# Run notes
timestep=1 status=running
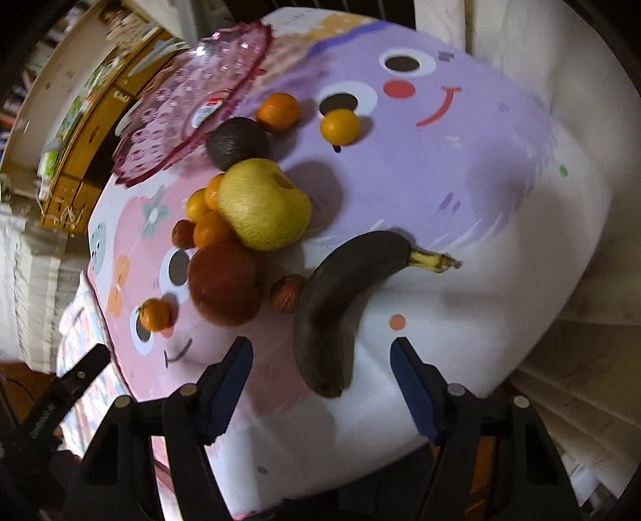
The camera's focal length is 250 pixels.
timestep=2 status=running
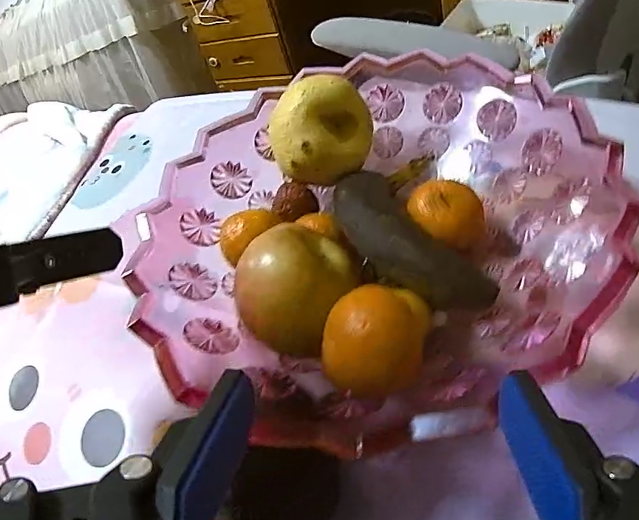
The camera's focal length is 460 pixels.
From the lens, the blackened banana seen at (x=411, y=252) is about 21.2 centimetres away.
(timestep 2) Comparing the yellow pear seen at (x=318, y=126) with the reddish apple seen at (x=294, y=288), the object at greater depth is the yellow pear.
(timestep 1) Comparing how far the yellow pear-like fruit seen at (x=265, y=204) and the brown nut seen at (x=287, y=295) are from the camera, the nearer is the yellow pear-like fruit.
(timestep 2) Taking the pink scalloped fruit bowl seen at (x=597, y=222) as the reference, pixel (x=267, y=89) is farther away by 12.6 centimetres.
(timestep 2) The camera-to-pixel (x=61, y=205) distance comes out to 69.1 centimetres.
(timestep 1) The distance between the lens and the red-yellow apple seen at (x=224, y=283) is 15.8 centimetres.
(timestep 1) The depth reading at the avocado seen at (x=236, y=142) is 17.6 centimetres.
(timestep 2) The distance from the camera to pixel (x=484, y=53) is 39.3 centimetres.
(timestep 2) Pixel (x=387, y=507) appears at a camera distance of 19.0 centimetres.
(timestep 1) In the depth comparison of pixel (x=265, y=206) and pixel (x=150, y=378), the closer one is pixel (x=265, y=206).
